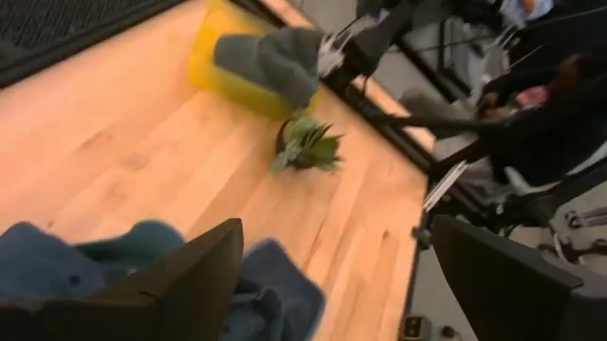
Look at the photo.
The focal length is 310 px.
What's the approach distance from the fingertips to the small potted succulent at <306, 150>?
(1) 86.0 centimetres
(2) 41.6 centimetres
2
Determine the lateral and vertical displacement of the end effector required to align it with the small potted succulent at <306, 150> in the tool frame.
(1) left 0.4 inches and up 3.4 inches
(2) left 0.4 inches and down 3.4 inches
2
